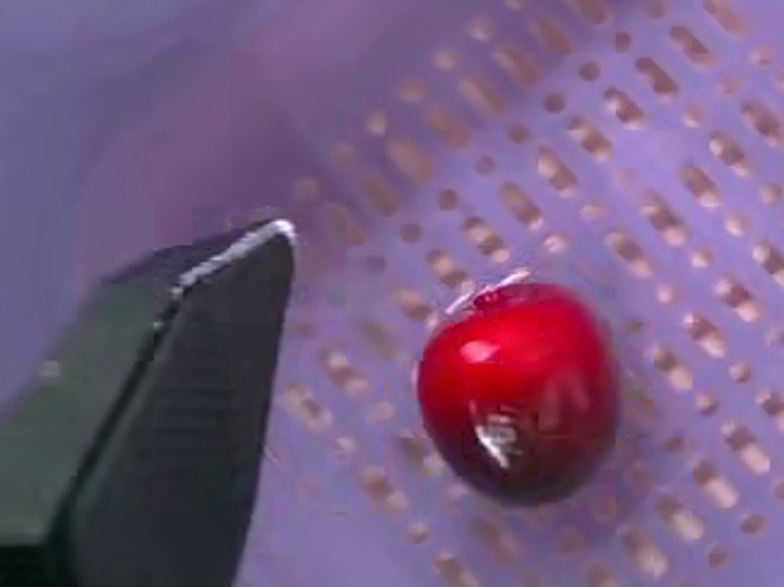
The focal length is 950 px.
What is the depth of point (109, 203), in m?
0.147
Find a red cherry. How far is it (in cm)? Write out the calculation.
Location: (515, 378)
Edges: (452, 320), (597, 465)
Apparent size = sqrt((597 - 452)^2 + (465 - 320)^2) = 205 px
Real size: about 3.0 cm
Depth = focal length * real size / apparent size = 950 * 3.0 / 205 = 13.9 cm
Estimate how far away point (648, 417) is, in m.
0.146
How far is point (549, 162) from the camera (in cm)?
15.2
